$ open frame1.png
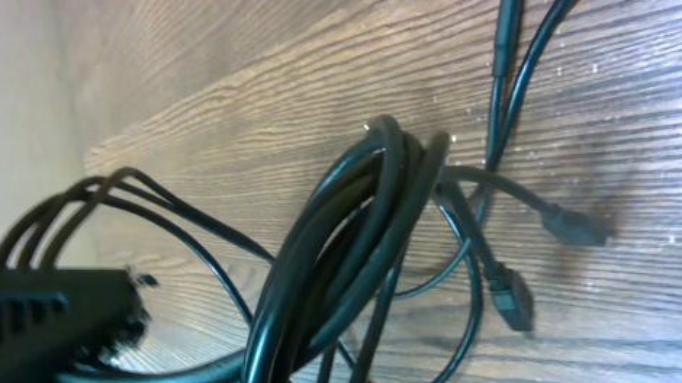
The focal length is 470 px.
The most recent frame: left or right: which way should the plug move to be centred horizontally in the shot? Left.
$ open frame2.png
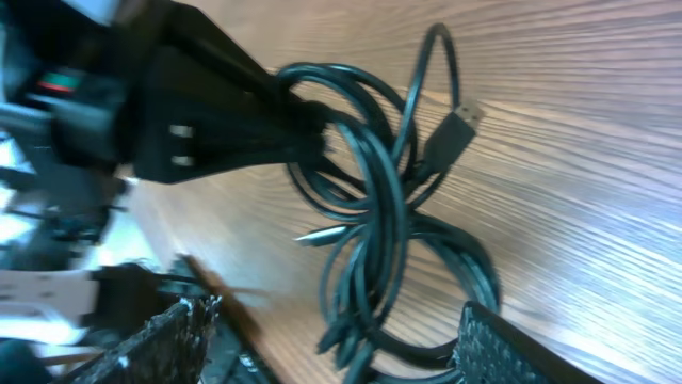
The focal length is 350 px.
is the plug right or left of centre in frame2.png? Right.
